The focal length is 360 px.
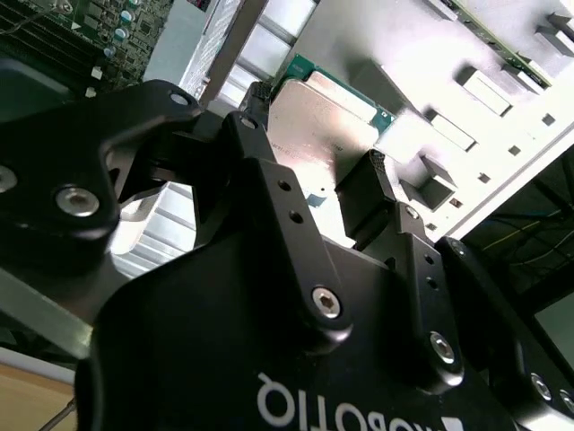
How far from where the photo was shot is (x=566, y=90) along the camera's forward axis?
1.095 ft

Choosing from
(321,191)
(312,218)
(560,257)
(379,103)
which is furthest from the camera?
(560,257)

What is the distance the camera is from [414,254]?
101mm

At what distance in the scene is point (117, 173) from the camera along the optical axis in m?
0.090

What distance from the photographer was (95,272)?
0.067 metres

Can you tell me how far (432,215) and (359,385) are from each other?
0.386 meters

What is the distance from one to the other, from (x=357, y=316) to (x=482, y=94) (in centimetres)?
31.7

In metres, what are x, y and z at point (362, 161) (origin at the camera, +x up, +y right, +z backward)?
(0.022, 0.033, -0.151)

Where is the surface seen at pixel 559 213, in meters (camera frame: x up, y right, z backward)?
(0.004, 1.057, -1.354)

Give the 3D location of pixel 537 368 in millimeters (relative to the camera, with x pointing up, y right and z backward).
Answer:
(-40, 66, -92)

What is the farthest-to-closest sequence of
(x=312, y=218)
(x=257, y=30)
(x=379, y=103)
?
(x=257, y=30) > (x=379, y=103) > (x=312, y=218)

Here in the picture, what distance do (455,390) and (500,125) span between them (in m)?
0.347

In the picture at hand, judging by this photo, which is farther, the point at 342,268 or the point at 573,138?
the point at 573,138

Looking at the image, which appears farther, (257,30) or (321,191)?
(257,30)

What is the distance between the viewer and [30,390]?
85.0 cm

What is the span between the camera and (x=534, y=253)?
1.488m

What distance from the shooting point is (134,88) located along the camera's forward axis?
0.101 meters

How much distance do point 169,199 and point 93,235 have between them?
1.195ft

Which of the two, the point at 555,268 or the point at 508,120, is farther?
the point at 555,268

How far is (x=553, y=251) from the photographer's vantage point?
1479mm

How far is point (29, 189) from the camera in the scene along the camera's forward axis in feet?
0.200

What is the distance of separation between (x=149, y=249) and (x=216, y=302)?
424 millimetres

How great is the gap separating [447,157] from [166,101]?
33.5 centimetres
